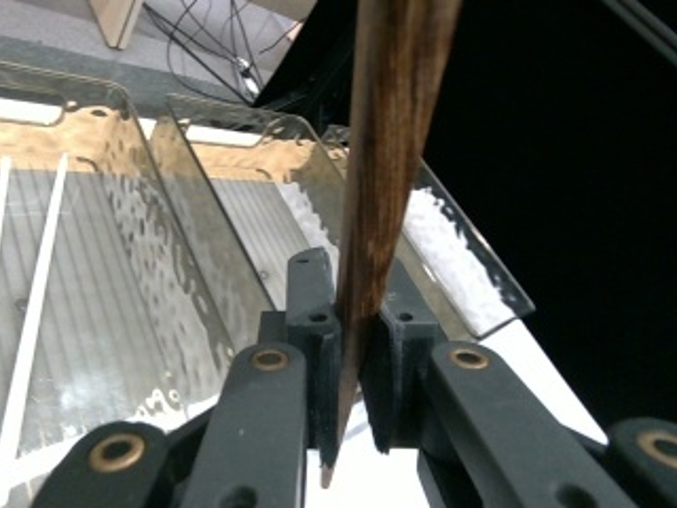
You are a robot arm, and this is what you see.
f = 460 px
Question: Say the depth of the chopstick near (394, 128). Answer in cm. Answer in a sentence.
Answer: Relative to the camera, the chopstick near (394, 128) sits at a depth of 5.6 cm.

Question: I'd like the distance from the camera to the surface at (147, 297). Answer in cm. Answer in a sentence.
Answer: The distance between the lens and the surface at (147, 297) is 30.5 cm.

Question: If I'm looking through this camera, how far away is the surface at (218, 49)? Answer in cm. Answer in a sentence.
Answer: In this image, the depth of the surface at (218, 49) is roughly 174.9 cm.

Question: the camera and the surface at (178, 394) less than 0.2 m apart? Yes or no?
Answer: no

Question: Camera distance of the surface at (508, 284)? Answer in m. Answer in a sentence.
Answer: The surface at (508, 284) sits 0.531 m from the camera.

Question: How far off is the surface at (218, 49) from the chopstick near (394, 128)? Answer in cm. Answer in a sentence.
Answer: The Euclidean distance from the chopstick near (394, 128) to the surface at (218, 49) measures 192.3 cm.

